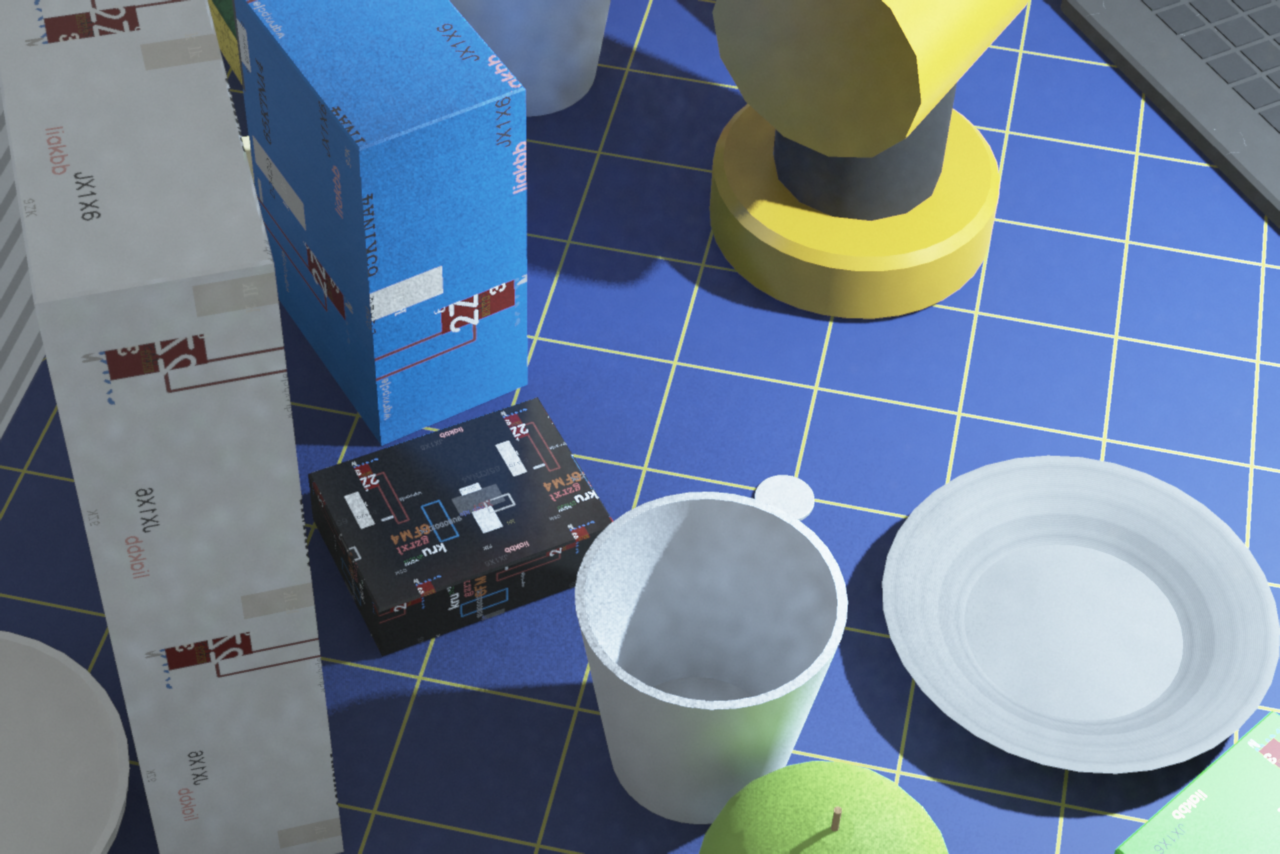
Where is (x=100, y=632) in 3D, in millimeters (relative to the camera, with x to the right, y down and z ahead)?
(-194, 74, 850)

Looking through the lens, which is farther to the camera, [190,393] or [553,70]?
[553,70]

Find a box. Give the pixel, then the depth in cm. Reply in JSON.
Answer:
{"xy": [391, 199], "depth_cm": 82.2}

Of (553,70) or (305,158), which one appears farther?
(553,70)

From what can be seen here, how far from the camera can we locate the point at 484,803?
807 mm

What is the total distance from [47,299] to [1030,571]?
42.6 centimetres

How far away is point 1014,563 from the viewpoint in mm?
879

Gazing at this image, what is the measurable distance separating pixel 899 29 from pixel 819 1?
0.03 metres

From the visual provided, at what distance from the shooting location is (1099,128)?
3.440 ft

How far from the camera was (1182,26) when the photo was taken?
1077mm

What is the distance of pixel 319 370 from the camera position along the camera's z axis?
0.94 m

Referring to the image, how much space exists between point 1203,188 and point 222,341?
55.6cm

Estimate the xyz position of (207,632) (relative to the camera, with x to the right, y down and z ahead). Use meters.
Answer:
(-0.125, 0.060, 0.686)

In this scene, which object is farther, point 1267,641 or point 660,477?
point 660,477

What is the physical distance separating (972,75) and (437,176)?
0.34 m

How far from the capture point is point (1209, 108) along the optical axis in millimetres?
1042

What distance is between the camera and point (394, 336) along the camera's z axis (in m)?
0.87

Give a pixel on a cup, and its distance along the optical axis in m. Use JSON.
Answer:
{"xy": [706, 637], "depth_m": 0.827}

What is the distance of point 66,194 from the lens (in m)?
0.60
